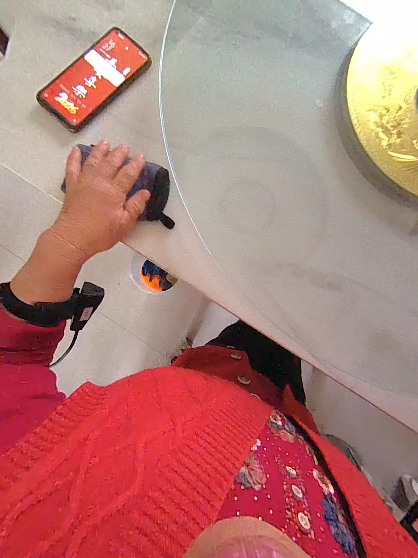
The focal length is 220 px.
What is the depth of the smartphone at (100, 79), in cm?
31.2
